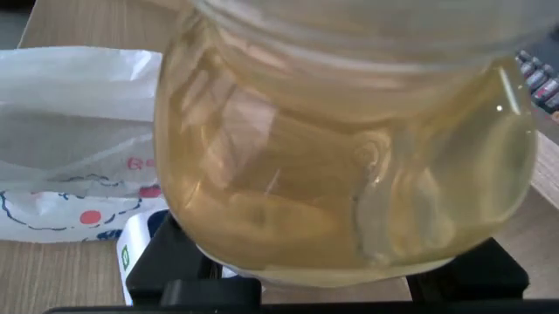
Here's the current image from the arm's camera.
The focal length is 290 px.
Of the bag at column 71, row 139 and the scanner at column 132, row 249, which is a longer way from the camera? The bag.
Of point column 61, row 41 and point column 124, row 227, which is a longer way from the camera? Point column 61, row 41.
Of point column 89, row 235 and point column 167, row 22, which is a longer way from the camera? Point column 167, row 22.
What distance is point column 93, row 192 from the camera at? 29.9 centimeters.
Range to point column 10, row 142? 28.9 centimeters.
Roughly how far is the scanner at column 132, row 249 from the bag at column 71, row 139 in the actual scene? 17.9 centimeters.
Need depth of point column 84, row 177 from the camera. 30.9 centimeters.
